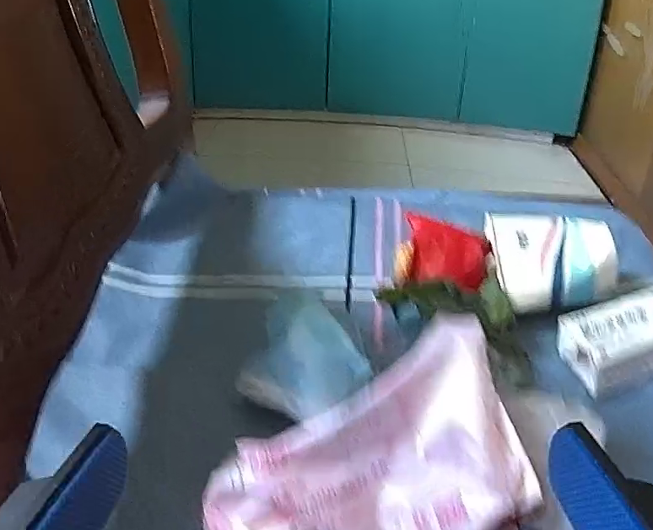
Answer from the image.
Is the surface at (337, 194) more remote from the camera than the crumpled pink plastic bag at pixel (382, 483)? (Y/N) Y.
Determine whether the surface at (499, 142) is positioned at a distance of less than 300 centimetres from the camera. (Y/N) Y.
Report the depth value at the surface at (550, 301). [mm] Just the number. 308
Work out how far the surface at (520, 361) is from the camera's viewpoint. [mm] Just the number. 281
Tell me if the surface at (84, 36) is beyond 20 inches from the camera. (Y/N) N.
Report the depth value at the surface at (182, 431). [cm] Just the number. 25.3
